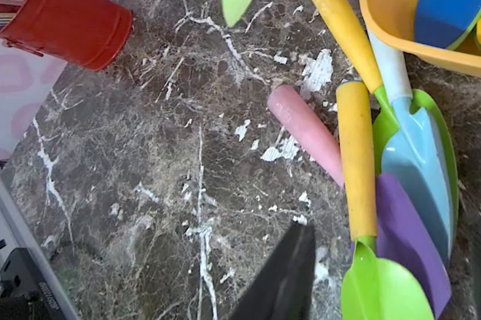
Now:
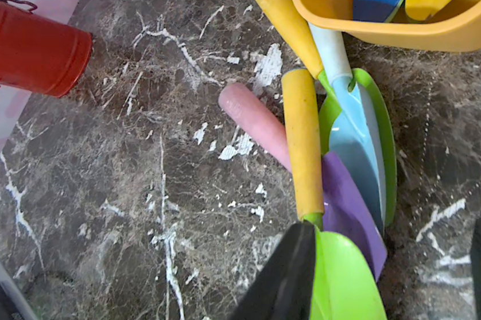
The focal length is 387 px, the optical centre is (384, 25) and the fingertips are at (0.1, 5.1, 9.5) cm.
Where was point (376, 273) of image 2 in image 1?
[437, 310]
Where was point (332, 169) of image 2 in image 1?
[387, 191]
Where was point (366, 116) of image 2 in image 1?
[430, 144]
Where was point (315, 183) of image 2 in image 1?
[370, 204]
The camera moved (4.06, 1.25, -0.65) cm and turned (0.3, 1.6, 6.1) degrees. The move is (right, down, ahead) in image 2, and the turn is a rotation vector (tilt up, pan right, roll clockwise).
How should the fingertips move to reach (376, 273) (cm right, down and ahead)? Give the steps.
Match in image 1: (437, 310)
Lens distortion: small
Corrected for the turn = (437, 310) rotated by (-0.3, -1.6, -6.1) degrees = (456, 305)
Shift in x = 456 - 376 = 80 px
Pixels from centre = 456 - 384 = 72 px
Depth = (focal length * move right - pixels from centre * move ahead) / shift = (387 * 4.06 - 72 * (-0.65)) / 80 = (1571.22 - (-46.8)) / 80 = 1618.02 / 80 = 20.2 cm
Right of the camera ≈ -0.4 cm
Down from the camera ≈ 12.1 cm
Offset = (right, down, depth) - fingertips = (-0.4, 12.1, 20.2) - (0.1, 5.1, 9.5) = (-0.5, 7.0, 10.7) cm
Between the fingers? no
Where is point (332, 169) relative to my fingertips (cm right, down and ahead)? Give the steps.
Match in image 1: (387, 191)
Lens distortion: small
Corrected for the turn = (387, 191) rotated by (-0.3, -1.6, -6.1) degrees = (394, 193)
Shift in x = 394 - 332 = 62 px
Pixels from centre = 394 - 384 = 10 px
Depth = (focal length * move right - pixels from centre * move ahead) / shift = (387 * 4.06 - 10 * (-0.65)) / 62 = (1571.22 - (-6.5)) / 62 = 1577.72 / 62 = 25.4 cm
Right of the camera ≈ -3.5 cm
Down from the camera ≈ 8.9 cm
Offset = (right, down, depth) - fingertips = (-3.5, 8.9, 25.4) - (0.1, 5.1, 9.5) = (-3.6, 3.8, 15.9) cm
Between the fingers? no
